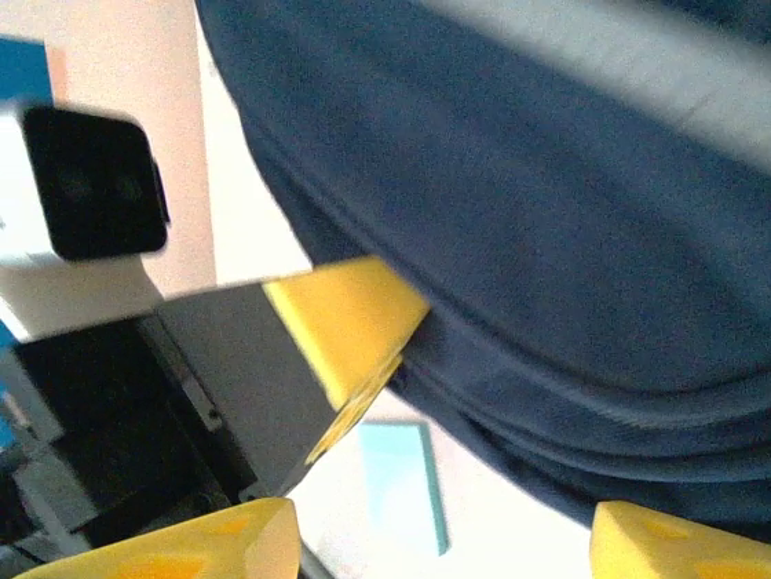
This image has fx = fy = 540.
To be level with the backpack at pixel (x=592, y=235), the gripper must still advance 1.2 inches.
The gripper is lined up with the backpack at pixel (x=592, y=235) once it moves 1.1 inches right and 1.7 inches up.
